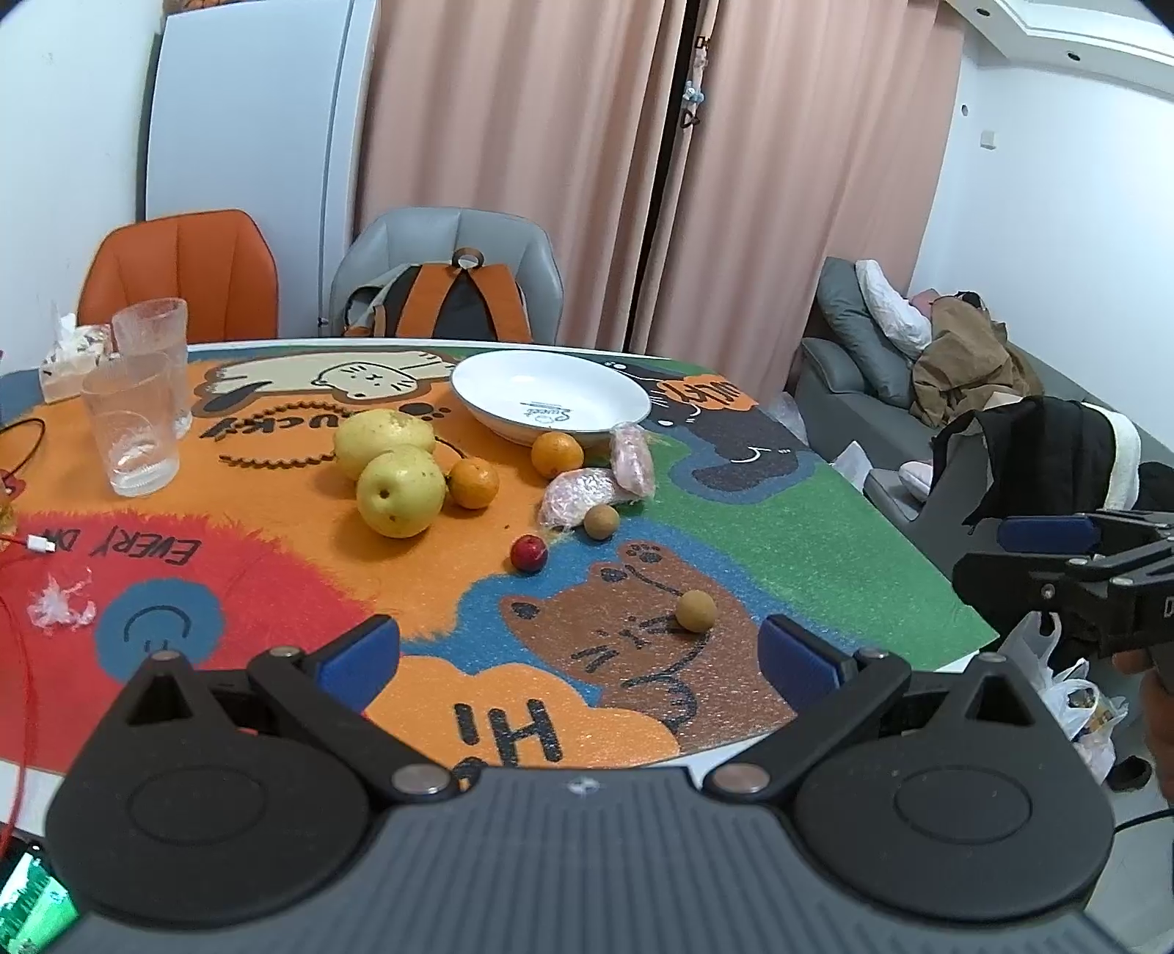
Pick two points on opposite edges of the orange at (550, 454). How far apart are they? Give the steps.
Actual size ≈ 4.1 cm
Edges: (532, 462), (577, 444)
Apparent size = √((577 - 532)² + (462 - 444)²) = 48 px
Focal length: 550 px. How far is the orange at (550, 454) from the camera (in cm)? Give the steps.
Depth = focal length · actual size / apparent size = 550 · 4.1 / 48 = 47.0 cm
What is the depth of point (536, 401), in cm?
59.5
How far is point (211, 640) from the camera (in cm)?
26.0
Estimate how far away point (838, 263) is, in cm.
212.5
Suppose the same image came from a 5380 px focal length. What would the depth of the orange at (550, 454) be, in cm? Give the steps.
Depth = focal length · actual size / apparent size = 5380 · 4.1 / 48 = 459.5 cm
